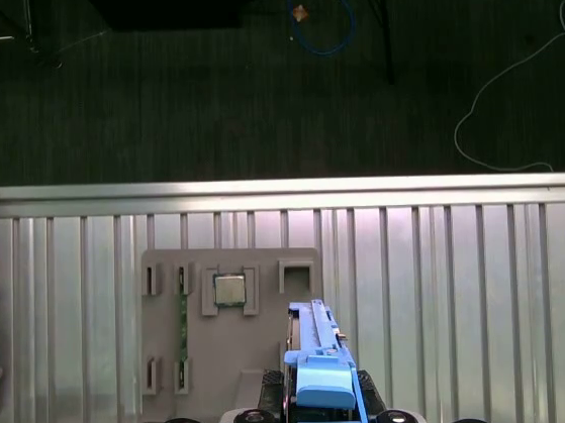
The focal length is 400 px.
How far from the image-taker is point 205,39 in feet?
4.303

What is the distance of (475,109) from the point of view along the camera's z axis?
4.336 ft

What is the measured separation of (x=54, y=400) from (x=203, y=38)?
1153mm

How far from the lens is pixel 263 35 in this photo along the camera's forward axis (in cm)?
131.5

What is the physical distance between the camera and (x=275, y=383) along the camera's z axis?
0.137 metres

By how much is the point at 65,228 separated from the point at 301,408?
17.35 inches

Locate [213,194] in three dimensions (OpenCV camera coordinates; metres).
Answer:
(-0.082, -0.020, 0.479)

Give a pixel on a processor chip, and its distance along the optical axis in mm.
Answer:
(228, 291), 452 mm

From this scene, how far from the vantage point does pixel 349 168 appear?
4.259 feet

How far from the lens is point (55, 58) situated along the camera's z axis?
129.9cm

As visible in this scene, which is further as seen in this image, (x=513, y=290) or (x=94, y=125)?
(x=94, y=125)

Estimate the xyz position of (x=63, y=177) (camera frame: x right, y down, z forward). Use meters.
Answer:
(-0.696, -0.108, 1.281)

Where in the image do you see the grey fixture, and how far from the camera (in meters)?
(228, 376), 0.458 meters

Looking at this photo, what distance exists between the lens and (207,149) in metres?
1.291

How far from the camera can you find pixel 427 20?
1.335 metres

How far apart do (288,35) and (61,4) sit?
0.738 meters

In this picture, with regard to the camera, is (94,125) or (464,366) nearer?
(464,366)

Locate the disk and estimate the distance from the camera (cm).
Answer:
[318, 361], 13.3 cm

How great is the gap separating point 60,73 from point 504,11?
1.493 metres
